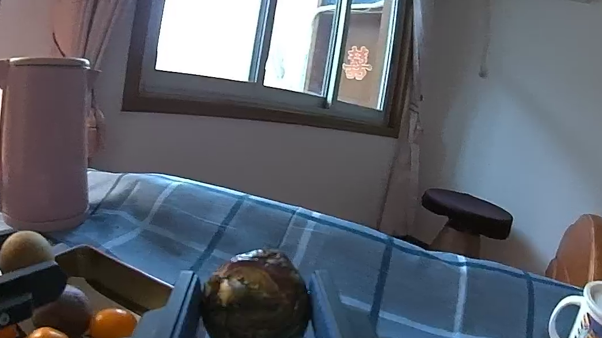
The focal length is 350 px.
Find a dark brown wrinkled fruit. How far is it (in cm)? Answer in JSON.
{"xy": [257, 299], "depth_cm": 10.7}
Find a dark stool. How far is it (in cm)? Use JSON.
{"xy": [471, 216], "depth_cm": 170.8}
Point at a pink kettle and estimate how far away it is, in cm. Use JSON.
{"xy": [39, 169], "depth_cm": 39.2}
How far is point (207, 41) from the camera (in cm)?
137.8
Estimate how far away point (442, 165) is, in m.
2.34
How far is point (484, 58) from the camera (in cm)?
197.0
